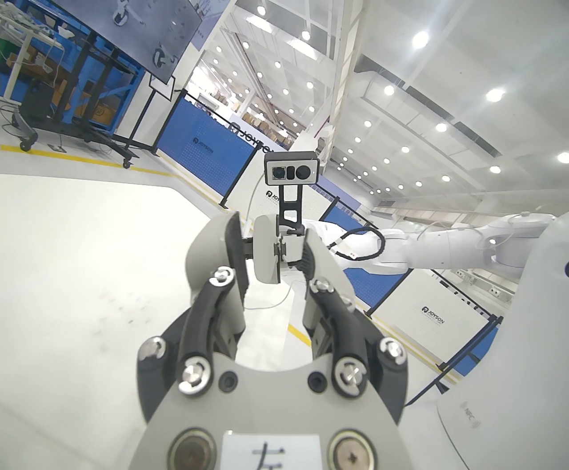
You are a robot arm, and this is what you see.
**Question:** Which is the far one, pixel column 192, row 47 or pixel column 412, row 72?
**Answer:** Comparing pixel column 412, row 72 and pixel column 192, row 47, the more distant object is pixel column 412, row 72.

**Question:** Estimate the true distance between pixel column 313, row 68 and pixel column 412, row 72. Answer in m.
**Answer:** The 3D distance between pixel column 313, row 68 and pixel column 412, row 72 comes to 2.25 meters.

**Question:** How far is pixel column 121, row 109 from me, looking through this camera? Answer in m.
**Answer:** In camera coordinates, pixel column 121, row 109 has a depth of 2.54 meters.

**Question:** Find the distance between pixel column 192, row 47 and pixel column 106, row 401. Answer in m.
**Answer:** In the real scene, pixel column 192, row 47 and pixel column 106, row 401 are separated by 4.03 meters, point to point.

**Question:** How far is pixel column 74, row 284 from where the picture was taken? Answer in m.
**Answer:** From the lens, pixel column 74, row 284 is about 0.27 meters away.

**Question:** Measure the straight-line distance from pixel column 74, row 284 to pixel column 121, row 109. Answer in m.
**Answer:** Measured in 3D, the distance from pixel column 74, row 284 to pixel column 121, row 109 is 3.27 meters.

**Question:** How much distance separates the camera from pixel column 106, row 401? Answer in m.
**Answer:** The distance between the lens and pixel column 106, row 401 is 0.20 meters.

